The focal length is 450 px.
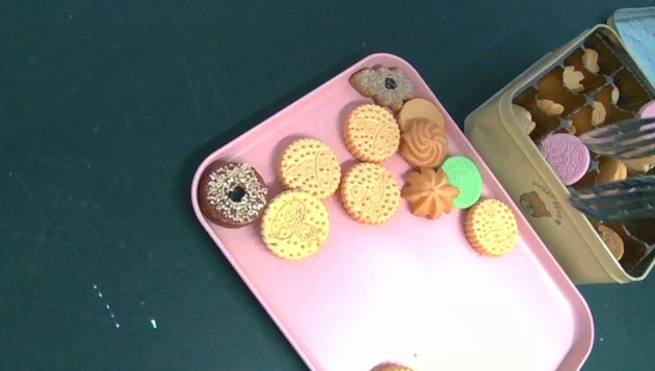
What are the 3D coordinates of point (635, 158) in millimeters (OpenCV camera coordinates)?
(245, -22, 363)

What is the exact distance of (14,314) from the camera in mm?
249

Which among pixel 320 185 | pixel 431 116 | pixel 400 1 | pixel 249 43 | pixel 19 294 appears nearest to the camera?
pixel 19 294

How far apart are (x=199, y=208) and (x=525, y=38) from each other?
0.38 meters

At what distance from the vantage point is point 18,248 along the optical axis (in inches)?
10.11

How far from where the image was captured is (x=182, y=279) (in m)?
0.29

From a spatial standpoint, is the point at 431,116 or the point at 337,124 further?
the point at 431,116

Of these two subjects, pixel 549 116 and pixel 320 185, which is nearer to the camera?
pixel 320 185

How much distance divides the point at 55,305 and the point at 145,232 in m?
0.06

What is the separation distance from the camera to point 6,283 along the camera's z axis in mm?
251

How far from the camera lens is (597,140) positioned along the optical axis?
36.8cm

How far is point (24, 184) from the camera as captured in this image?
10.44 inches

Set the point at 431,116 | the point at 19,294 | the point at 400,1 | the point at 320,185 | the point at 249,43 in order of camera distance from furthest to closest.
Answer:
the point at 400,1 → the point at 431,116 → the point at 249,43 → the point at 320,185 → the point at 19,294

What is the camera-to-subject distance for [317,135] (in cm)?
34.5

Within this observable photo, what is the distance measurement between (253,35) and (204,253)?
0.17 metres

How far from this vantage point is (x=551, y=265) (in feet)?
1.29

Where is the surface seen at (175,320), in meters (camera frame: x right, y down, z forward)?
(-0.095, 0.084, 0.280)

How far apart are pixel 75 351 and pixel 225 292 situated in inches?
3.57

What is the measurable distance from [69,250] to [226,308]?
10.1 centimetres

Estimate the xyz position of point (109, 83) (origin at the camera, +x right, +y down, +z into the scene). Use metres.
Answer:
(-0.147, -0.069, 0.298)

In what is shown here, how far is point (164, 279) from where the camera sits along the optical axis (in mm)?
283

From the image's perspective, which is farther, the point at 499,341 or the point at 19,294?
the point at 499,341

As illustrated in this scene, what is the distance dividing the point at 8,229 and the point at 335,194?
209 mm
